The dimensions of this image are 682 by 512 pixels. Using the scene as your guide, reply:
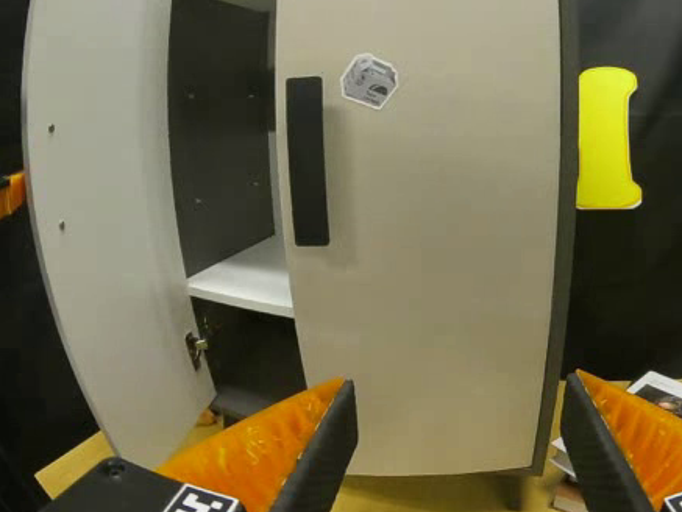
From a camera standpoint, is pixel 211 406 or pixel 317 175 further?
pixel 211 406

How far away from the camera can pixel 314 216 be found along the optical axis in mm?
410

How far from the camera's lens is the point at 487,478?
1.993 ft

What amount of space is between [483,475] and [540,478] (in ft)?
0.263

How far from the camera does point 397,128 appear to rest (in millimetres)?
393

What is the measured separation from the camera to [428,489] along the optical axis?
2.006ft

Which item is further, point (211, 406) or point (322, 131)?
point (211, 406)

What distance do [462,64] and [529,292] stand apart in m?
0.230

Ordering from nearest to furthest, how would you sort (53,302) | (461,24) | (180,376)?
(461,24), (53,302), (180,376)

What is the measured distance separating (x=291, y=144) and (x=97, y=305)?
353 millimetres

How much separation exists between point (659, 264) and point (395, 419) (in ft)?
2.222

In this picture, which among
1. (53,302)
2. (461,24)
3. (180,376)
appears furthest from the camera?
(180,376)

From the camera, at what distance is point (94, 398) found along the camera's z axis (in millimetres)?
538

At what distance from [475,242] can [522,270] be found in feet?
0.165

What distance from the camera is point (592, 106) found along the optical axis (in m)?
0.769

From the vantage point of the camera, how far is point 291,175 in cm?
40.1

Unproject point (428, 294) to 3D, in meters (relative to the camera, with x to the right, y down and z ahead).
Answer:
(0.076, 0.039, 0.435)

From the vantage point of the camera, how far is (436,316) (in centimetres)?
44.0

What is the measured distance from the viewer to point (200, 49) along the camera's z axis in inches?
25.58

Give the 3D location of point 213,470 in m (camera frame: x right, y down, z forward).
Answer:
(-0.032, 0.057, 0.104)

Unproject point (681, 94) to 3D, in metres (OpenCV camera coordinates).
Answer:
(0.622, -0.332, 0.713)

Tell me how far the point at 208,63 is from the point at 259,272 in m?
0.358
